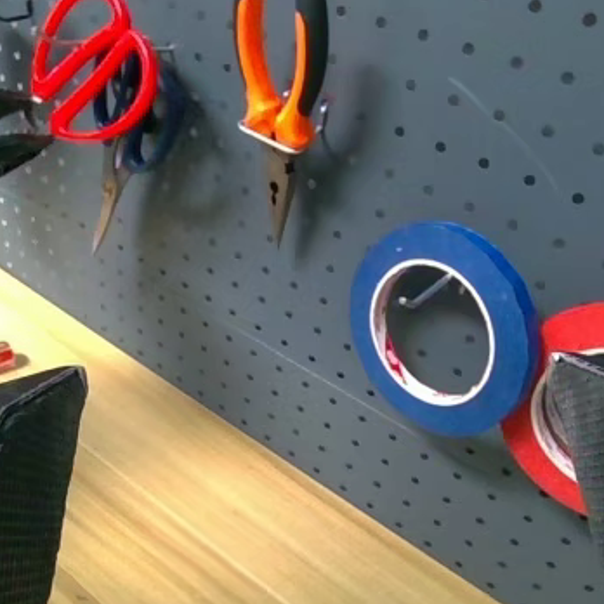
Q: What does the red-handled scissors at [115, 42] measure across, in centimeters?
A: 7.0
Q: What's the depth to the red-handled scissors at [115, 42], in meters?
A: 0.392
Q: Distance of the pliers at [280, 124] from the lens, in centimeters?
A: 36.0
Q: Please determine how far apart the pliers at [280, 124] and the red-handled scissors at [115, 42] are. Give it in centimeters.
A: 11.5
